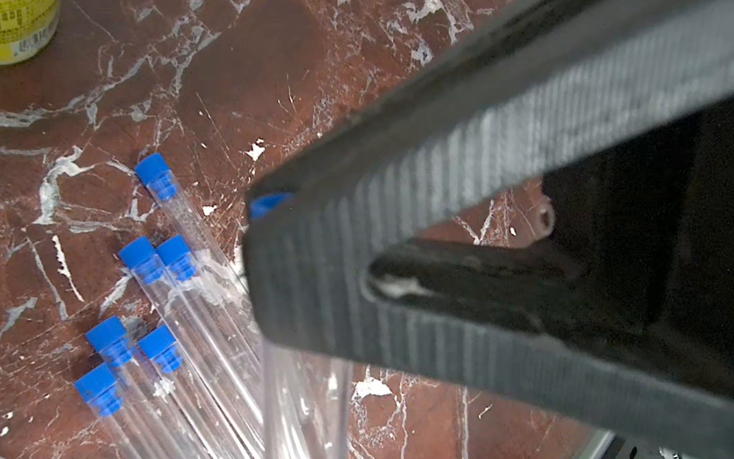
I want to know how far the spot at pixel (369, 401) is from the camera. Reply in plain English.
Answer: In camera coordinates, the spot at pixel (369, 401) has a depth of 0.286 meters.
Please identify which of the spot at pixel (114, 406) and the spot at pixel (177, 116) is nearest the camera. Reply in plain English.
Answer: Looking at the spot at pixel (114, 406) and the spot at pixel (177, 116), what sits nearer the lens is the spot at pixel (114, 406).
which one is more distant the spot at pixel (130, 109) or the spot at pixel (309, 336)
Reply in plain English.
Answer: In this photo, of the spot at pixel (130, 109) and the spot at pixel (309, 336), the more distant one is the spot at pixel (130, 109).
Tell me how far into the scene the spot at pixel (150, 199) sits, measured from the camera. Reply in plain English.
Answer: The spot at pixel (150, 199) appears at a camera distance of 0.235 meters.
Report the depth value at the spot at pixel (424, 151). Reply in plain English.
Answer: In camera coordinates, the spot at pixel (424, 151) has a depth of 0.053 meters.
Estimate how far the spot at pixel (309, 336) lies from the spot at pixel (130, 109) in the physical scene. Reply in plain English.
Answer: Measured in 3D, the distance from the spot at pixel (130, 109) to the spot at pixel (309, 336) is 0.232 meters.
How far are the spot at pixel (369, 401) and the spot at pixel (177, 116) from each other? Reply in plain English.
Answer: The actual distance between the spot at pixel (369, 401) and the spot at pixel (177, 116) is close to 0.197 meters.
